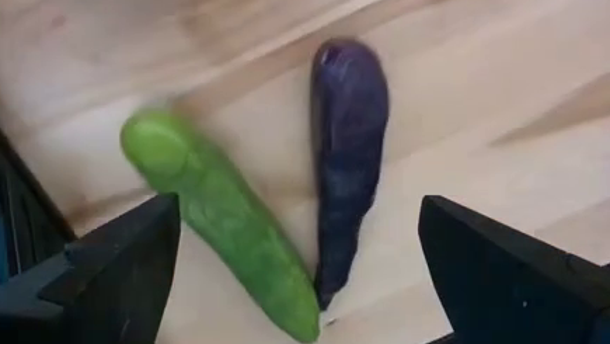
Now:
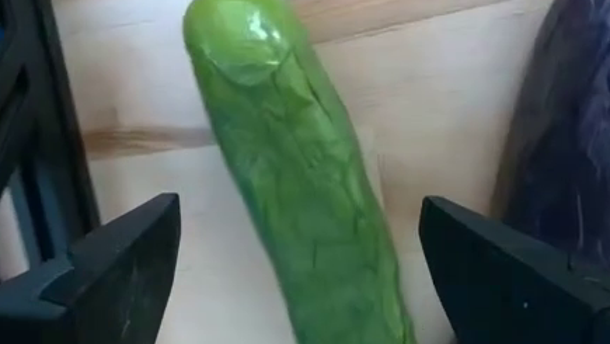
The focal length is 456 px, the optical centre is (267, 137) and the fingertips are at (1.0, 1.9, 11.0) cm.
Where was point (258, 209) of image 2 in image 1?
[200, 230]
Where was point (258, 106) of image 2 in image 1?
[182, 183]
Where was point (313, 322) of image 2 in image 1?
[244, 270]
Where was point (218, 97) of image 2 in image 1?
[159, 184]
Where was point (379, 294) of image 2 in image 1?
[272, 245]
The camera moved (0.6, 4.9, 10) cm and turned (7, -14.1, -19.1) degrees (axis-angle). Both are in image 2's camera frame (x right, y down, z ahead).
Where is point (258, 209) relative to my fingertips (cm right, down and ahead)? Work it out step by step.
In image 1: (200, 230)
Lens distortion: small
Corrected for the turn = (200, 230) rotated by (-7, 14.1, 19.1) degrees = (274, 278)
Disparity in y = 278 - 209 = 69 px
Pixels from centre = 278 - 137 = 141 px
Depth = (focal length · move down - pixels from centre · move ahead) / disparity = (456 · 4.9 - 141 · 10) / 69 = (2234.4 - 1410) / 69 = 824.4 / 69 = 11.9 cm
Right of the camera = (x - centre x) · depth / focal length = (258 - 267) · 11.9 / 456 = -0.2 cm
Down from the camera = (y - centre y) · depth / focal length = (209 - 137) · 11.9 / 456 = 1.9 cm
Offset = (right, down, depth) - fingertips = (-0.2, 1.9, 11.9) - (1.0, 1.9, 11.0) = (-1.2, 0.0, 0.9) cm
Would the fingertips close on that exact spot? maybe
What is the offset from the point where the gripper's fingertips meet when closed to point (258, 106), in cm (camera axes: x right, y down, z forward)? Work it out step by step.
In image 1: (182, 183)
Lens distortion: small
Corrected for the turn = (182, 183) rotated by (-7, 14.1, 19.1) degrees = (273, 226)
Disparity in y = 226 - 106 = 120 px
Pixels from centre = 226 - 137 = 89 px
Depth = (focal length · move down - pixels from centre · move ahead) / disparity = (456 · 4.9 - 89 · 10) / 120 = (2234.4 - 890) / 120 = 1344.4 / 120 = 11.2 cm
Right of the camera = (x - centre x) · depth / focal length = (258 - 267) · 11.2 / 456 = -0.2 cm
Down from the camera = (y - centre y) · depth / focal length = (106 - 137) · 11.2 / 456 = -0.8 cm
Offset = (right, down, depth) - fingertips = (-0.2, -0.8, 11.2) - (1.0, 1.9, 11.0) = (-1.2, -2.7, 0.2) cm
Would the fingertips close on that exact spot? no
